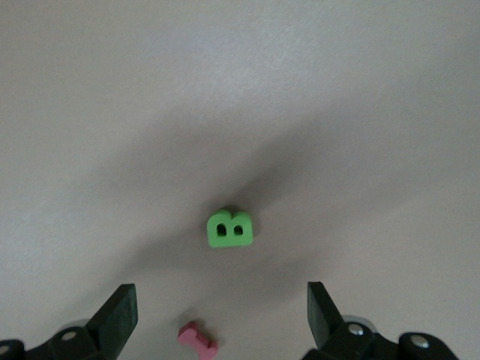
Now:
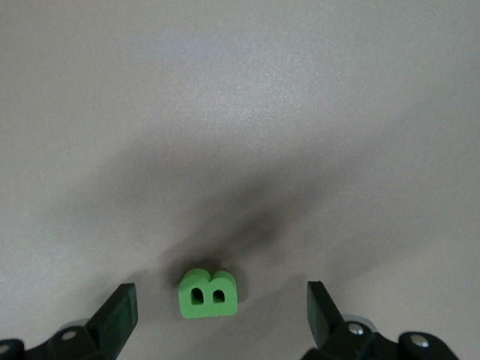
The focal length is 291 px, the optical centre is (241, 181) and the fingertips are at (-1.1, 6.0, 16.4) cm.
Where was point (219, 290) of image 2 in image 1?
[238, 225]
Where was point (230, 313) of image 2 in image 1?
[247, 243]
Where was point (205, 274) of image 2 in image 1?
[228, 213]
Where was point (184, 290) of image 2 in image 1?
[211, 225]
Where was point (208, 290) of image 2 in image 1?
[230, 225]
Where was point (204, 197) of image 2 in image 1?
[224, 158]
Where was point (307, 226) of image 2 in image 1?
[312, 177]
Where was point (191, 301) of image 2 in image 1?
[217, 233]
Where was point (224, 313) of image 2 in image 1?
[242, 243]
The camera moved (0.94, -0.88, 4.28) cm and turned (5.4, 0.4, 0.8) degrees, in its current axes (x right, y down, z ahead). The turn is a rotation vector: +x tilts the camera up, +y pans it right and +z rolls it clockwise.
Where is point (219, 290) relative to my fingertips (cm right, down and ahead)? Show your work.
Match in image 1: (238, 225)
Lens distortion: small
Corrected for the turn = (238, 225) rotated by (-5.4, -0.4, -0.8) degrees = (237, 254)
Disparity in y = 254 - 290 = -36 px
Pixels from centre = 254 - 181 = 73 px
Depth = (focal length * move down - pixels from centre * move ahead) / disparity = (291 * (-0.88) - 73 * 4.28) / (-36) = (-256.08 - 312.44) / (-36) = -568.52 / (-36) = 15.8 cm
Right of the camera = (x - centre x) * depth / focal length = (219 - 241) * 15.8 / 291 = -1.2 cm
Down from the camera = (y - centre y) * depth / focal length = (290 - 181) * 15.8 / 291 = 5.9 cm
Offset = (right, down, depth) - fingertips = (-1.2, 5.9, 15.8) - (-1.1, 6.0, 16.4) = (-0.1, -0.1, -0.6) cm
Is that point where the fingertips would close? yes
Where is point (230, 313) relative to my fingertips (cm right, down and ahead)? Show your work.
Match in image 1: (247, 243)
Lens distortion: small
Corrected for the turn = (247, 243) rotated by (-5.4, -0.4, -0.8) degrees = (246, 272)
Disparity in y = 272 - 313 = -41 px
Pixels from centre = 272 - 181 = 91 px
Depth = (focal length * move down - pixels from centre * move ahead) / disparity = (291 * (-0.88) - 91 * 4.28) / (-41) = (-256.08 - 389.48) / (-41) = -645.56 / (-41) = 15.7 cm
Right of the camera = (x - centre x) * depth / focal length = (230 - 241) * 15.7 / 291 = -0.6 cm
Down from the camera = (y - centre y) * depth / focal length = (313 - 181) * 15.7 / 291 = 7.1 cm
Offset = (right, down, depth) - fingertips = (-0.6, 7.1, 15.7) - (-1.1, 6.0, 16.4) = (0.5, 1.1, -0.7) cm
Is that point where the fingertips would close? maybe
